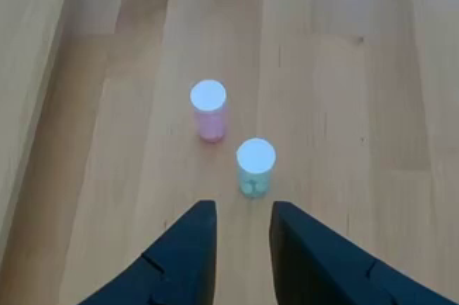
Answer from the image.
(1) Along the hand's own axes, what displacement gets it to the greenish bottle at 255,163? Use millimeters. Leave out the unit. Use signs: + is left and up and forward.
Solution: [-25, -65, 195]
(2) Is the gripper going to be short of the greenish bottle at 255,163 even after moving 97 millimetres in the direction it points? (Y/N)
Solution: Y
